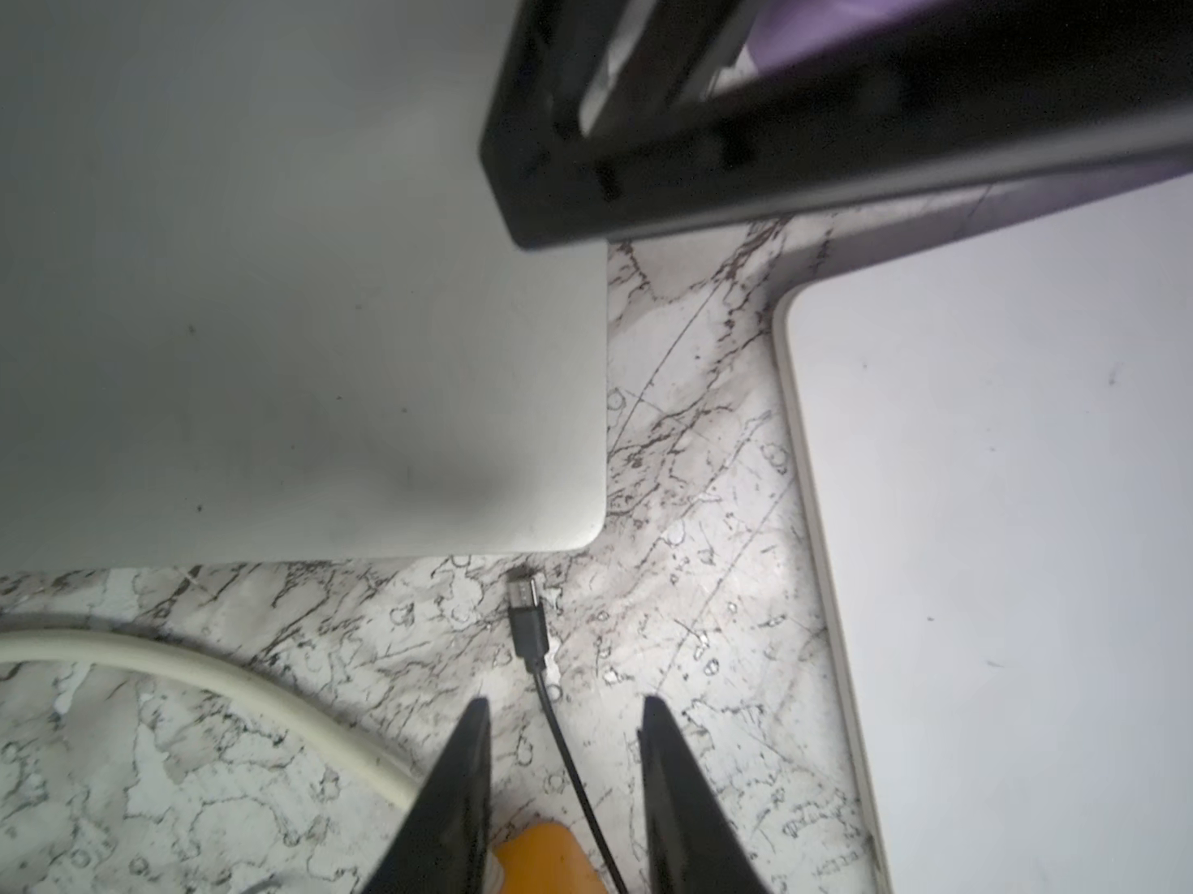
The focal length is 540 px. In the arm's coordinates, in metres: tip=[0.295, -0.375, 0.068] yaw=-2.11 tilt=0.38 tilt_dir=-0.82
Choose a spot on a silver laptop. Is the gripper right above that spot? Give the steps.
Silver laptop: pixel (1053, 384)
Spot straight below the gripper: (530, 592)
Error right in the image ≈ 0.134 m
Error up in the image ≈ 0.053 m
Image right, in the arm's axes = (cos(yaw), sin(yaw)) = (cos(-2.11), sin(-2.11)) = (-0.513, -0.858)
Image up, in the arm's axes = (-sin(yaw), cos(yaw)) = (0.858, -0.513)
Move = error right × image right + error up × image up = 0.134 × (-0.513, -0.858) + 0.053 × (0.858, -0.513) = (-0.023, -0.142) m
Goal = tip + move = (0.295, -0.375) + (-0.023, -0.142) = (0.272, -0.517) m
Length of the move = √((-0.023)² + (-0.142)²) = 0.144 m
Lined up (within 0.02 m)? 0.144 ≥ 0.02, so no
